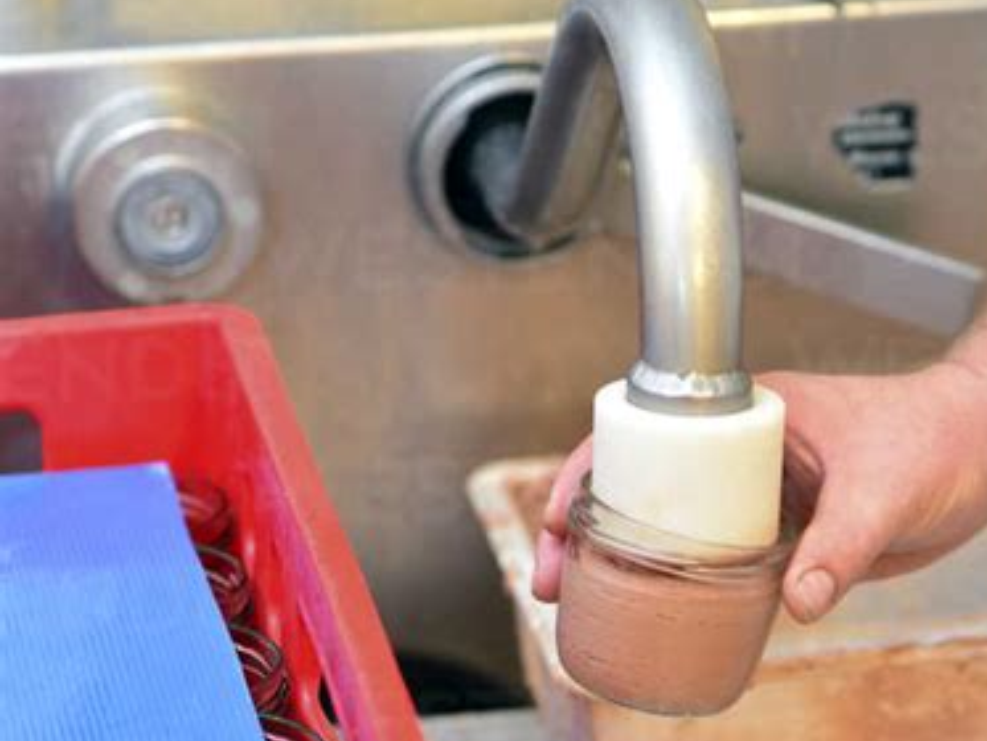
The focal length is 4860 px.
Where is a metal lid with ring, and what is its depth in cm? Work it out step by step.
Location: (162, 202)
Edge pixels: (93, 115), (231, 287)
Apparent size = √((231 − 93)² + (287 − 115)²) = 221 px
Physical size ≈ 10.1 cm
Depth = focal length × physical size ÷ apparent size = 4860 × 10.1 ÷ 221 = 222.1 cm
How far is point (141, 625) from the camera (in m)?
1.800
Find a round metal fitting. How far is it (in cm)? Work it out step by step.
Location: (472, 154)
Edge pixels: (461, 255), (485, 62)
Apparent size = √((485 − 461)² + (255 − 62)²) = 194 px
Physical size ≈ 9.0 cm
Depth = focal length × physical size ÷ apparent size = 4860 × 9.0 ÷ 194 = 225.5 cm
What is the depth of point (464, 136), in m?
2.259
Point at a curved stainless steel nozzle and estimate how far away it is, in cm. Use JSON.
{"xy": [670, 168], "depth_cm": 161.6}
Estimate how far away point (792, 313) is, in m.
2.362
